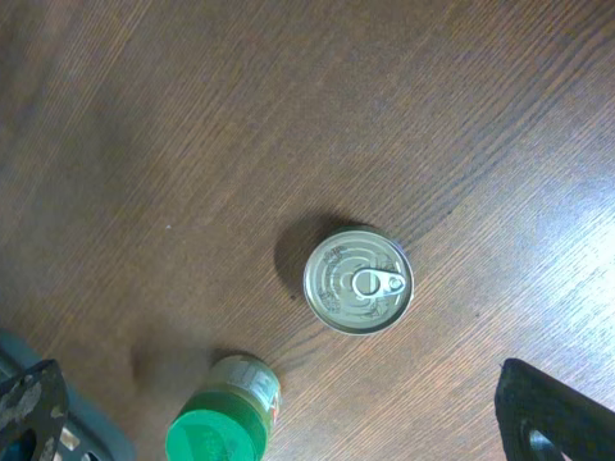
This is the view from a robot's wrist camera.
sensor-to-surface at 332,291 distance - 11.7 in.
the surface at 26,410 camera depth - 2.9 in.
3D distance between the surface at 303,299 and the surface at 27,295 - 10.3 in.
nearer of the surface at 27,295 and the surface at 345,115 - The surface at 345,115.
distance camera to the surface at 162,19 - 12.3 in.
